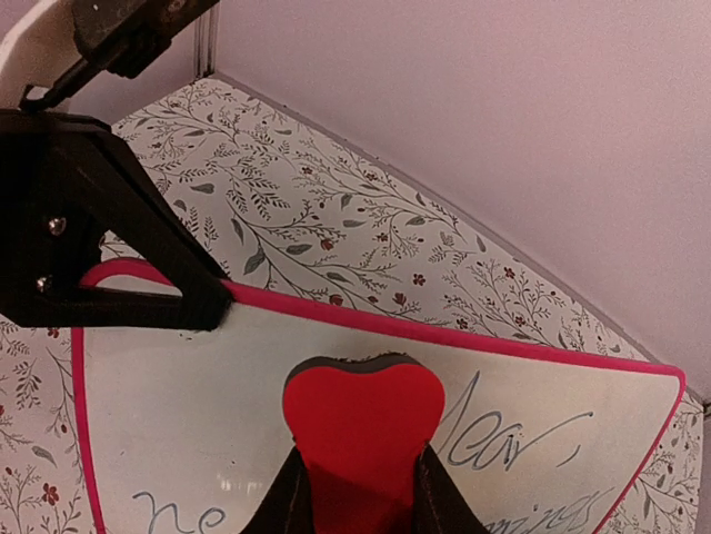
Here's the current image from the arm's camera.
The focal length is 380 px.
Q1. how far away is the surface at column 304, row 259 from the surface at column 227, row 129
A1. 256 millimeters

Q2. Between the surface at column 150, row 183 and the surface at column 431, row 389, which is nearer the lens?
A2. the surface at column 431, row 389

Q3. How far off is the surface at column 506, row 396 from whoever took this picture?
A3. 158 millimeters

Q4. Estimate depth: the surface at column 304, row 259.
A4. 425 millimeters

